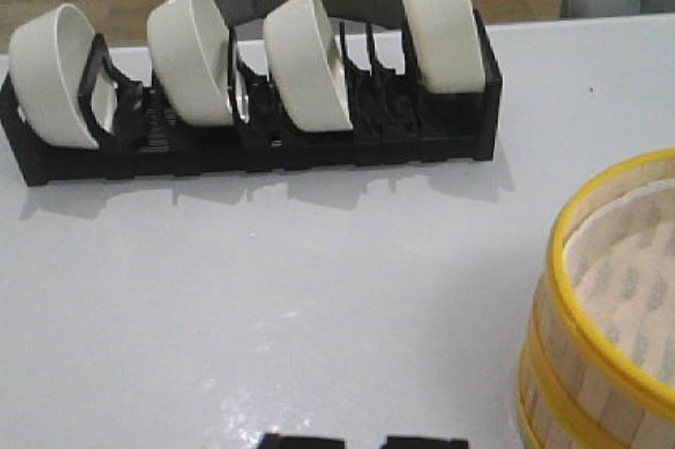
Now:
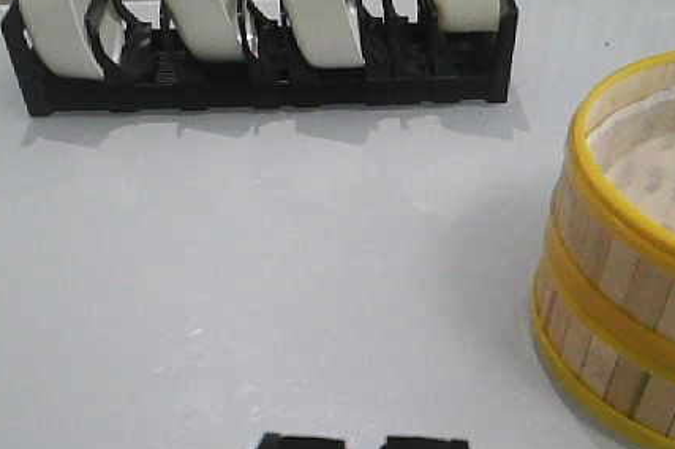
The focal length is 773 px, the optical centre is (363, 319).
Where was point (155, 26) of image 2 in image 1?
[146, 83]
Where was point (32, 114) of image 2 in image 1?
[29, 184]
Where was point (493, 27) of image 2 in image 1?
[479, 89]
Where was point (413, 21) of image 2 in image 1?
[400, 73]
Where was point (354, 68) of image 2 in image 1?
[343, 131]
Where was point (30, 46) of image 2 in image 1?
[24, 121]
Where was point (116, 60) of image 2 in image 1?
[108, 128]
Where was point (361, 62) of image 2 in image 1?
[349, 126]
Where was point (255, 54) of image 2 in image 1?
[245, 118]
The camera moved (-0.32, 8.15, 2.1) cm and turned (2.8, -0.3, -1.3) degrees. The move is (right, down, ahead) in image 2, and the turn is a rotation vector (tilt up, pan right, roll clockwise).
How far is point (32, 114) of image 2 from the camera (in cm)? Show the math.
In image 1: (29, 184)
Lens distortion: small
Corrected for the turn = (29, 184) rotated by (-2.8, 0.3, 1.3) degrees = (39, 215)
Parallax in y = 215 - 114 = 101 px
Pixels from centre = 215 - 319 = -104 px
Depth = (focal length * move down - pixels from centre * move ahead) / parallax = (773 * 8.15 - (-104) * 2.1) / 101 = (6299.95 - (-218.4)) / 101 = 6518.35 / 101 = 64.5 cm
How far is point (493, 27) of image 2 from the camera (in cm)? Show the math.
In image 1: (479, 89)
Lens distortion: small
Corrected for the turn = (479, 89) rotated by (-2.8, 0.3, 1.3) degrees = (486, 132)
Parallax in y = 132 - 27 = 105 px
Pixels from centre = 132 - 319 = -187 px
Depth = (focal length * move down - pixels from centre * move ahead) / parallax = (773 * 8.15 - (-187) * 2.1) / 105 = (6299.95 - (-392.7)) / 105 = 6692.65 / 105 = 63.7 cm
